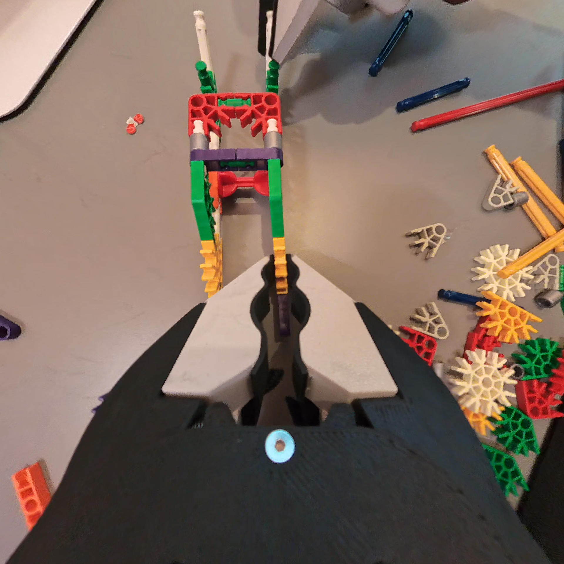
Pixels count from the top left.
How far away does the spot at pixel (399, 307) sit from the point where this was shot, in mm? about 156 mm
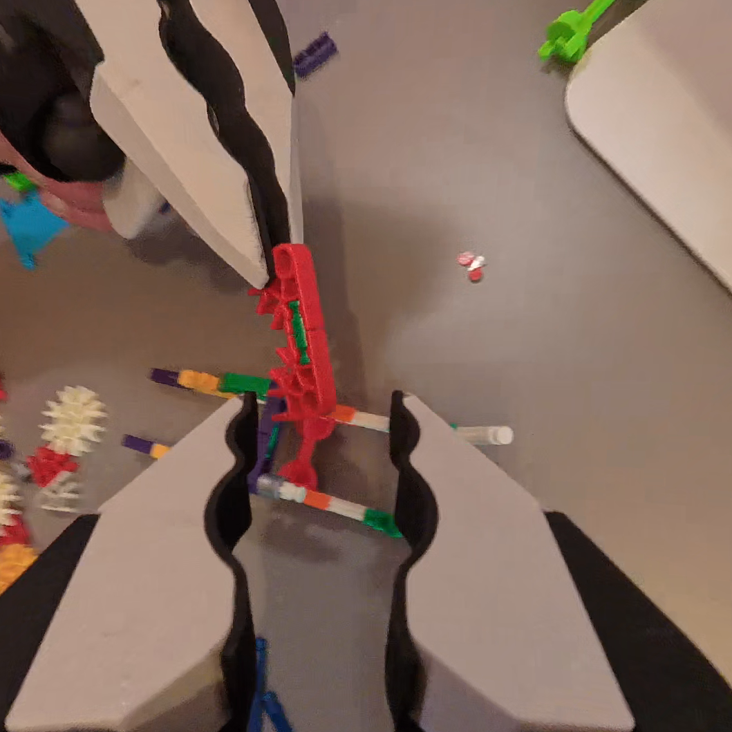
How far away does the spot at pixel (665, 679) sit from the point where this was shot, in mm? about 65 mm
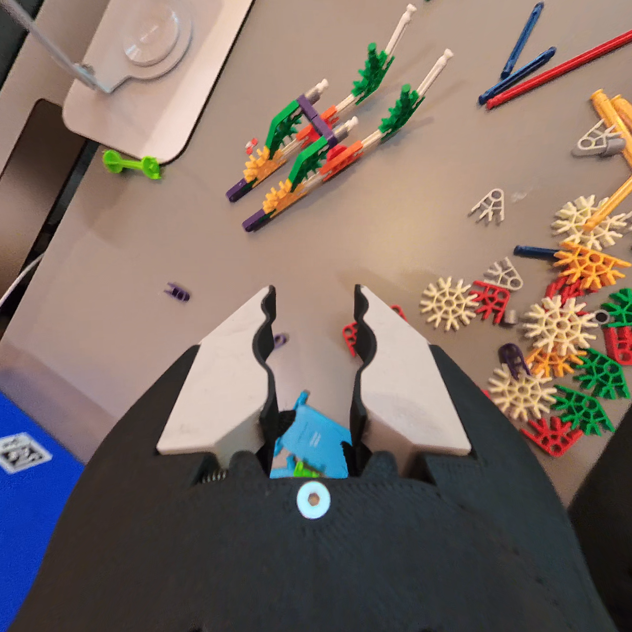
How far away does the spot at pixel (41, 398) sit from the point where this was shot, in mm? about 267 mm
